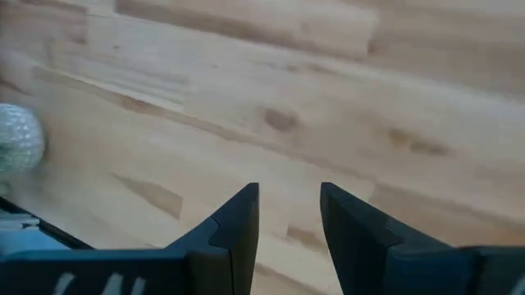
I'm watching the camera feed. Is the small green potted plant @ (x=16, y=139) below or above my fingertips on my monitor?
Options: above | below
above
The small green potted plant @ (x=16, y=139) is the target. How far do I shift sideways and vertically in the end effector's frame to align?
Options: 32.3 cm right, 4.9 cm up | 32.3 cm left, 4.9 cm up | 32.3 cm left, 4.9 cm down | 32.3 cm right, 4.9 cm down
32.3 cm left, 4.9 cm down
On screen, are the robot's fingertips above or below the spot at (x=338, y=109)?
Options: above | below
below
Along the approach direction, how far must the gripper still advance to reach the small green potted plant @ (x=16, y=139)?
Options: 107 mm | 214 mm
214 mm
